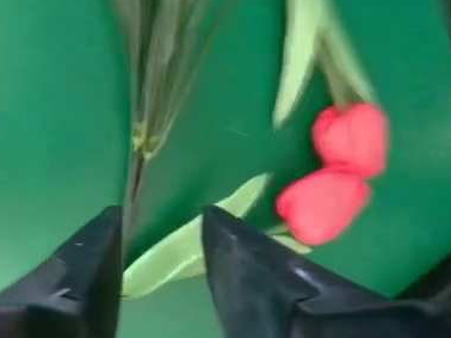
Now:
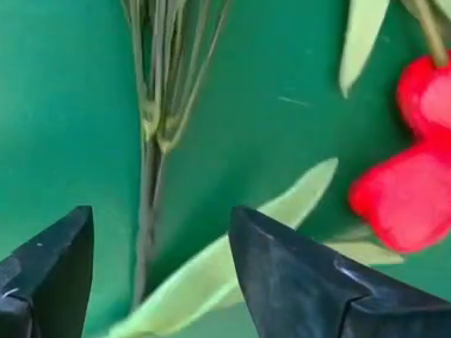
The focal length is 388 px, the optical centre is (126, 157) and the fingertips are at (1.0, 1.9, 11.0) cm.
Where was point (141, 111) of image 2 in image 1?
[132, 129]
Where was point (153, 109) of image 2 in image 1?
[141, 128]
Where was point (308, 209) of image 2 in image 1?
[245, 209]
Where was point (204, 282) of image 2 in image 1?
[170, 256]
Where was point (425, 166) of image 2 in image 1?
[327, 184]
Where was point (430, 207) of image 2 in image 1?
[329, 213]
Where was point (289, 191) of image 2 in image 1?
[233, 195]
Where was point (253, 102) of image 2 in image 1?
[212, 129]
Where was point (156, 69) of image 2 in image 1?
[147, 100]
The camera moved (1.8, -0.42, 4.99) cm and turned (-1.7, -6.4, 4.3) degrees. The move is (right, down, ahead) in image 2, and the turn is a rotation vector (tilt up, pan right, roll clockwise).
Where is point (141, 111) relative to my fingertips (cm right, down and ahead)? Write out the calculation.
Match in image 1: (132, 129)
Lens distortion: small
With the camera's turn undone = (132, 129) rotated by (1.7, 6.4, -4.3) degrees = (173, 115)
Parallax in x = 173 − 141 = 32 px
Pixels from centre = 173 − 126 = 47 px
Depth = (focal length × move right − pixels from centre × move ahead) / parallax = (388 × 1.8 − 47 × 4.99) / 32 = (698.4 − 234.53) / 32 = 463.87 / 32 = 14.5 cm
Right of the camera = (x − centre x) × depth / focal length = (141 − 126) × 14.5 / 388 = 0.6 cm
Down from the camera = (y − centre y) × depth / focal length = (111 − 157) × 14.5 / 388 = -1.7 cm
From the fingertips = (right, down, depth) − fingertips = (0.6, -1.7, 14.5) − (1.0, 1.9, 11.0) = (-0.4, -3.6, 3.5) cm
Between the fingers? no
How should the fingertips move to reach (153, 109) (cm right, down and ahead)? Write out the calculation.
Match in image 1: (141, 128)
Lens distortion: small
With the camera's turn undone = (141, 128) rotated by (1.7, 6.4, -4.3) degrees = (182, 113)
Parallax in x = 182 − 153 = 29 px
Pixels from centre = 182 − 126 = 56 px
Depth = (focal length × move right − pixels from centre × move ahead) / parallax = (388 × 1.8 − 56 × 4.99) / 29 = (698.4 − 279.44) / 29 = 418.96 / 29 = 14.4 cm
Right of the camera = (x − centre x) × depth / focal length = (153 − 126) × 14.4 / 388 = 1.0 cm
Down from the camera = (y − centre y) × depth / focal length = (109 − 157) × 14.4 / 388 = -1.8 cm
From the fingertips = (right, down, depth) − fingertips = (1.0, -1.8, 14.4) − (1.0, 1.9, 11.0) = (0.0, -3.7, 3.4) cm
Between the fingers? no
